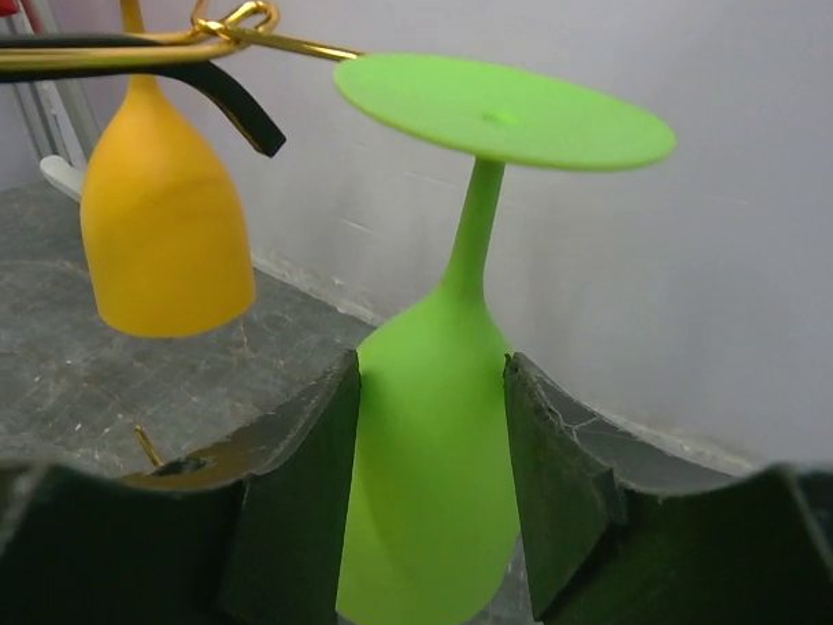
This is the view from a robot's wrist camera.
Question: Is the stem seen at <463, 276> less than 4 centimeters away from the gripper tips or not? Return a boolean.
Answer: True

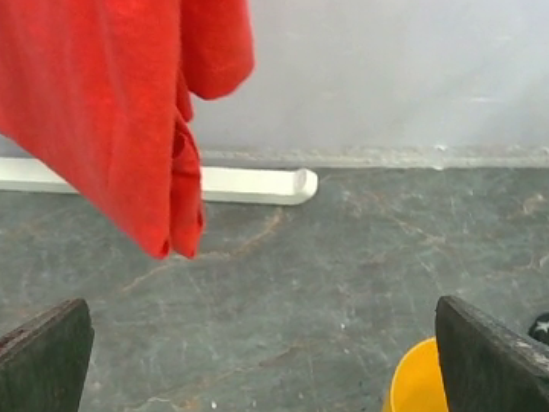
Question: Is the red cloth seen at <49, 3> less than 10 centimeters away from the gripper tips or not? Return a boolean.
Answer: False

